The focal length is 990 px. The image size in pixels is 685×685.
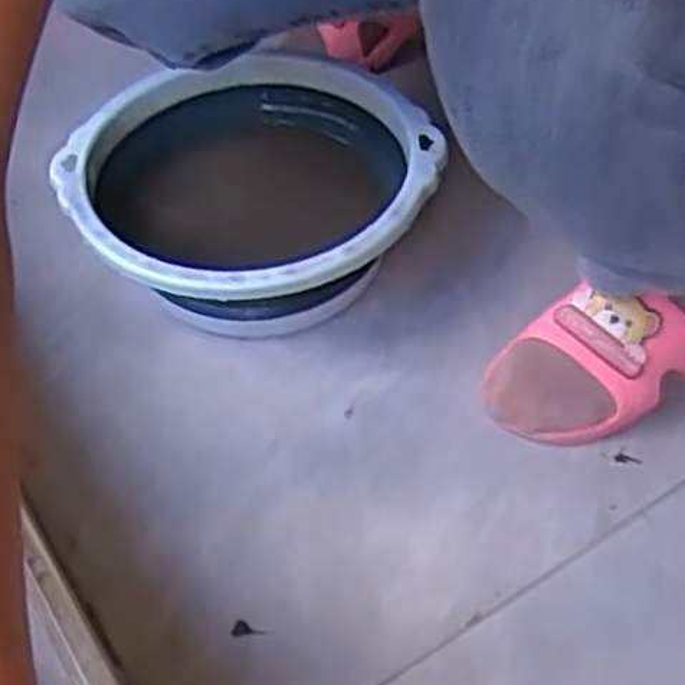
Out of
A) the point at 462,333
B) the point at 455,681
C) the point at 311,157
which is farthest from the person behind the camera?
the point at 311,157

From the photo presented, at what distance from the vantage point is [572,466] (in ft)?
1.944

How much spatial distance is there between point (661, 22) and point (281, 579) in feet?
1.184

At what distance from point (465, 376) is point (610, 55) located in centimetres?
35.8

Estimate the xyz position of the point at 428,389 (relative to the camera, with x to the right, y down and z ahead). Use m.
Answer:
(0.055, 0.030, 0.631)

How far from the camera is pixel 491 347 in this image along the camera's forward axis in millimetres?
664

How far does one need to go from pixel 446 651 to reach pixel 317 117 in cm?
38.4

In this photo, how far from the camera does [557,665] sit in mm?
507

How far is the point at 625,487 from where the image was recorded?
57.3cm

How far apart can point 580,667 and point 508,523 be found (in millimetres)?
92

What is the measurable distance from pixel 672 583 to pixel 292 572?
0.209 m

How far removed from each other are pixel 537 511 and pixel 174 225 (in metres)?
0.347

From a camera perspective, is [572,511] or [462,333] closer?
[572,511]

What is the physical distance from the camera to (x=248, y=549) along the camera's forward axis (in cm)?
56.0

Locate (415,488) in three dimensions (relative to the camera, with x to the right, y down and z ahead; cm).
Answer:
(4.3, 8.7, 58.2)

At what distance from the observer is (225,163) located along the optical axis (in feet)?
2.446

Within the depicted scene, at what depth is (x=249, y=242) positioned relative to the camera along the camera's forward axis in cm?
75.2

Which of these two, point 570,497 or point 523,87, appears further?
point 570,497

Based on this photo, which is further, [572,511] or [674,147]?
[572,511]

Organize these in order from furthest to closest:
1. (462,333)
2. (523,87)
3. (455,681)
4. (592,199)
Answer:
1. (462,333)
2. (455,681)
3. (592,199)
4. (523,87)

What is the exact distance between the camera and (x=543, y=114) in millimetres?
319

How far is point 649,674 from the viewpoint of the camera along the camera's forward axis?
1.638ft

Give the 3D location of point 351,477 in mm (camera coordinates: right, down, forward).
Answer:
(6, 81, 590)
